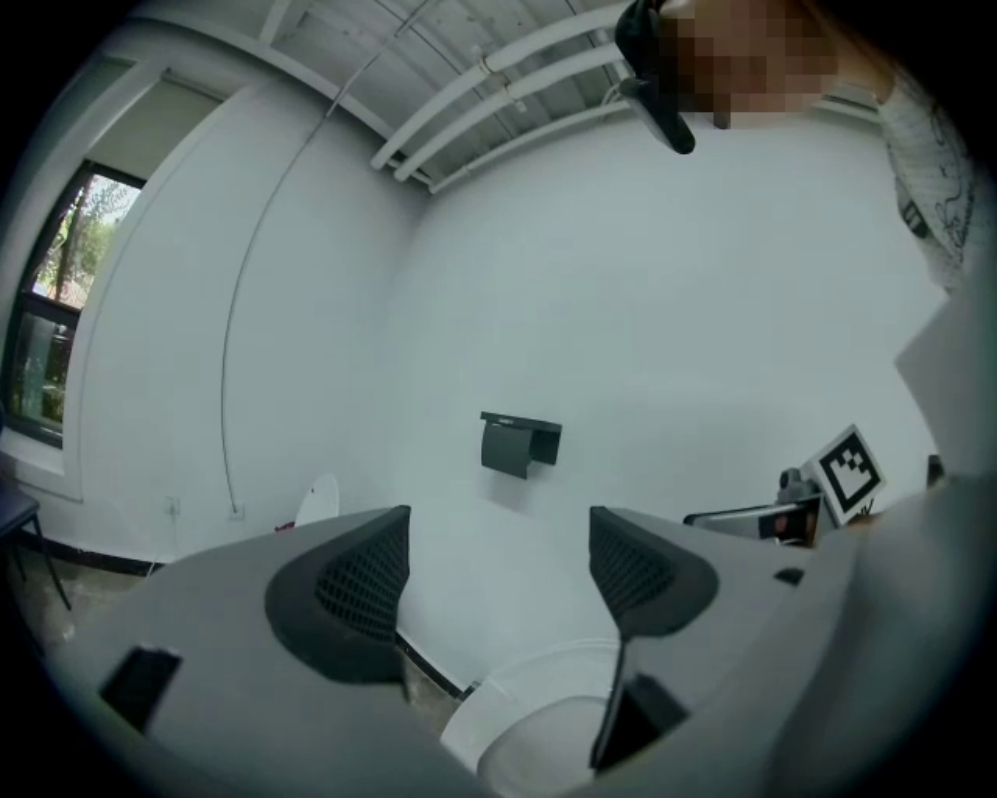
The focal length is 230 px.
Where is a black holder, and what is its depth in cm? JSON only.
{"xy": [519, 443], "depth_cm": 50.1}
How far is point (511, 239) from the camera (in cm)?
82.7
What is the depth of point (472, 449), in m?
0.701
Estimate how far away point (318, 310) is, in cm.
100.7
